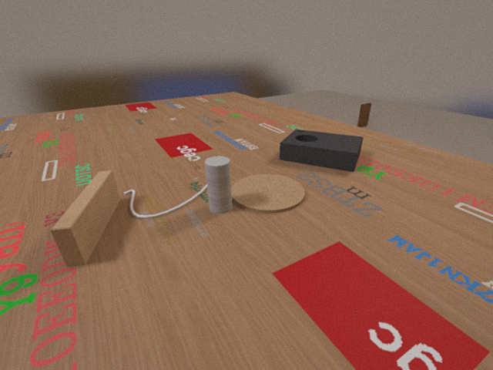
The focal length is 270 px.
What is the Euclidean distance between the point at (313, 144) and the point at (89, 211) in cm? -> 28.7 centimeters
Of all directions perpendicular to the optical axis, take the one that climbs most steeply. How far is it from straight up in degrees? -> 28°
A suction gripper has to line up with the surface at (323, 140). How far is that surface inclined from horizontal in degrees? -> 0°
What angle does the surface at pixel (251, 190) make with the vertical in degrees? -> 90°
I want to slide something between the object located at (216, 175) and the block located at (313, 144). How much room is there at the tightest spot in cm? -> 14.0 centimeters
